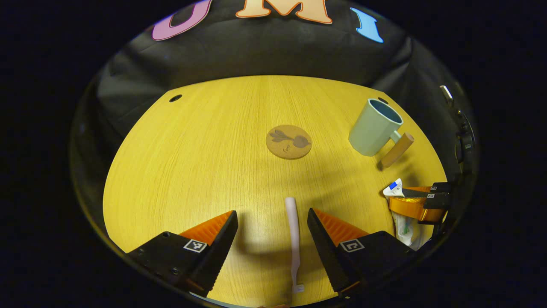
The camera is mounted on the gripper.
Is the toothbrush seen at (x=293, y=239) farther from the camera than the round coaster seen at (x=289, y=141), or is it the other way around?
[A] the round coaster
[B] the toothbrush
[A]

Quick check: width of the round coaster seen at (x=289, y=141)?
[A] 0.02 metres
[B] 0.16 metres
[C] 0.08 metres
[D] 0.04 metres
[C]

